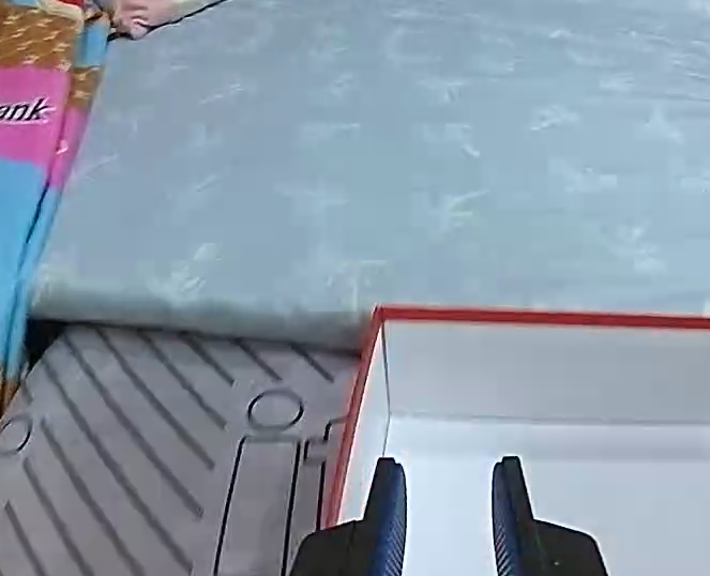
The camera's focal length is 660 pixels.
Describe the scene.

A black gripper with two fingers is over a white box with a red rim. Behind it is a pale blue-grey patterned fabric surface, with a grey cloth patterned with dark lines and circles at the lower left. A colorful fabric with pink, blue and brown areas is at the left edge, and part of a person's hand or foot shows at the top.

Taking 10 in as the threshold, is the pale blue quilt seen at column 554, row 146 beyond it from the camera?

Yes.

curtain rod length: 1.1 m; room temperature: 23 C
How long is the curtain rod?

The curtain rod is 1.1 m long.

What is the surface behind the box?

A pale blue-grey patterned fabric, like a bed.

